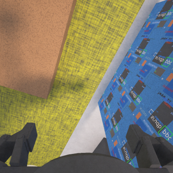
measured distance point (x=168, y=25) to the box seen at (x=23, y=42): 30 inches
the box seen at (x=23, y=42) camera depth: 7 inches
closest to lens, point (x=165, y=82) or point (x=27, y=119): point (x=27, y=119)
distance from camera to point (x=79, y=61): 10 inches
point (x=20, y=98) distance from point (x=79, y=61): 7 inches
